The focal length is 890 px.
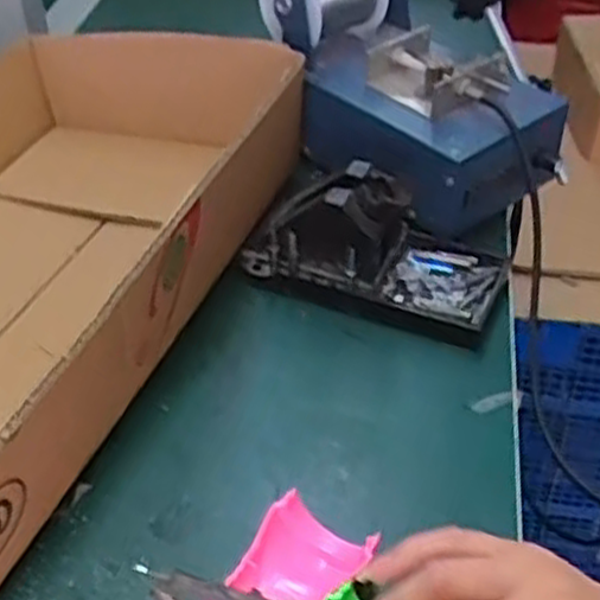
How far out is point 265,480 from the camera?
1.479 ft

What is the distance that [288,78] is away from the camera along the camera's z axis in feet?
1.869

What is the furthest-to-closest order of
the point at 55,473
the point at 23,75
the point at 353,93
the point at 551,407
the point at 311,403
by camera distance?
the point at 551,407 → the point at 23,75 → the point at 353,93 → the point at 311,403 → the point at 55,473

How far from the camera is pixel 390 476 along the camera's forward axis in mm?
449

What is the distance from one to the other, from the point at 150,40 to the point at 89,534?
13.20 inches

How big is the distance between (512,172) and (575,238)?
1.518 feet

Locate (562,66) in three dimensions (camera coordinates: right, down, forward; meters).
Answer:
(0.321, -0.284, 1.081)

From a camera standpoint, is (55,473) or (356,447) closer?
(55,473)

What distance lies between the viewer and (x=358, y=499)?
0.439 meters

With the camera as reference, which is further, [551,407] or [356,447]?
[551,407]

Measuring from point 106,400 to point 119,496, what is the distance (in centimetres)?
4.9

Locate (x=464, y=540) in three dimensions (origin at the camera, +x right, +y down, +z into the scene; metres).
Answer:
(0.063, 0.092, 0.338)

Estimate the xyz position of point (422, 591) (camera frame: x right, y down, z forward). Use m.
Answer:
(0.044, 0.105, 0.317)

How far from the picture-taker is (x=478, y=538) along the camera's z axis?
34.0cm

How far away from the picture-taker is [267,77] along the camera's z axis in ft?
1.894

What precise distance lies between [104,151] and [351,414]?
32.3 centimetres

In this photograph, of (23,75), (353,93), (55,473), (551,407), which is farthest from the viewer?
(551,407)

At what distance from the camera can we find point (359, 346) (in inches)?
20.61

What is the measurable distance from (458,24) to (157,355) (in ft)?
1.160

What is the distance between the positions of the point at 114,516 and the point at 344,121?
1.023ft

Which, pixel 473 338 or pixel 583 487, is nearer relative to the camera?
pixel 473 338

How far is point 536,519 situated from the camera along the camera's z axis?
1.111 metres

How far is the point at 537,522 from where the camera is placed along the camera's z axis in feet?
3.652
